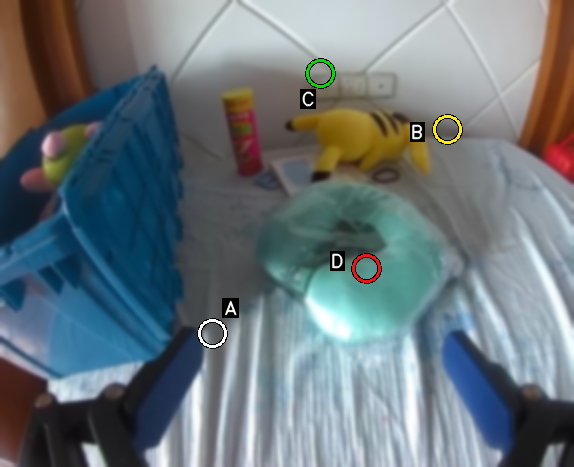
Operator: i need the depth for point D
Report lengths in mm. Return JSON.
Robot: {"result_mm": 348}
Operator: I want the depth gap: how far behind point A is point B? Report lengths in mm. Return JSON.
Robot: {"result_mm": 454}
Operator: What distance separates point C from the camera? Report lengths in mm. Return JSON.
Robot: {"result_mm": 723}
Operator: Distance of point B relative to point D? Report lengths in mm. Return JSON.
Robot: {"result_mm": 814}
